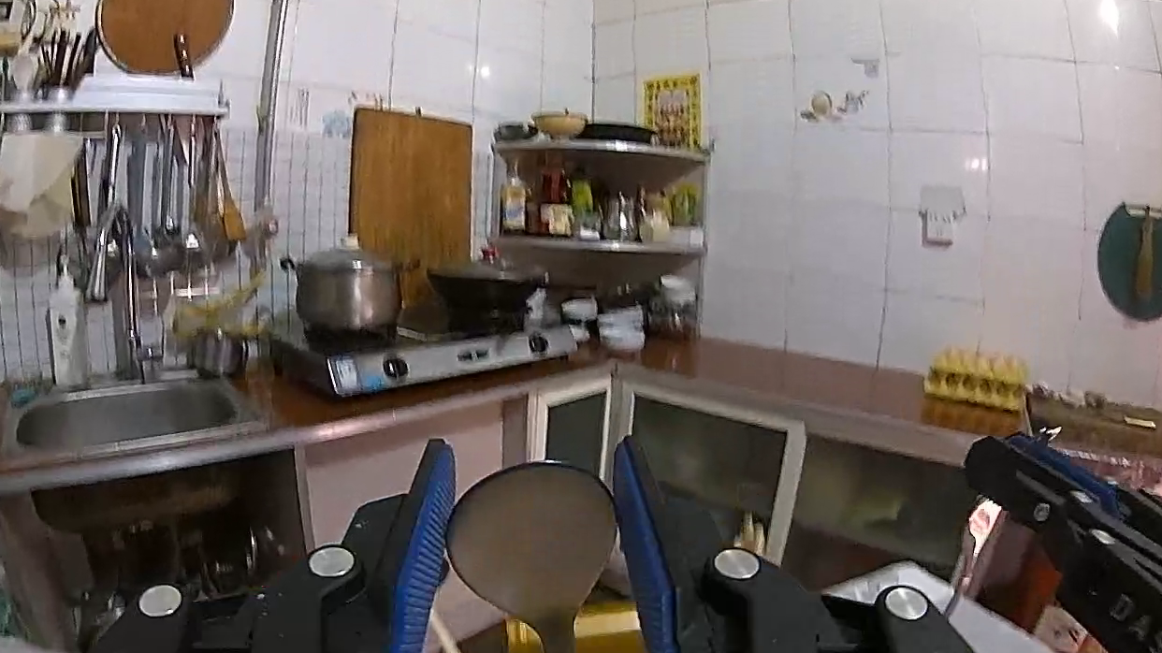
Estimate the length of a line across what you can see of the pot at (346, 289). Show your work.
Actual size ≈ 18.8 cm
Edge pixels: (336, 249), (364, 330)
Apparent size = sqrt((364 - 336)^2 + (330 - 249)^2) = 86 px
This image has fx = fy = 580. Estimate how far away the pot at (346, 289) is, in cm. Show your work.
Distance from the camera = focal length * actual size / apparent size = 580 * 18.8 / 86 = 126.8 cm
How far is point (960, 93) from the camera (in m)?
1.291
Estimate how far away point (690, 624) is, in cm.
7.0
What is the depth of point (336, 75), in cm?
147.9
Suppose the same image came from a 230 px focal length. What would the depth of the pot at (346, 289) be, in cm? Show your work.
Distance from the camera = focal length * actual size / apparent size = 230 * 18.8 / 86 = 50.3 cm
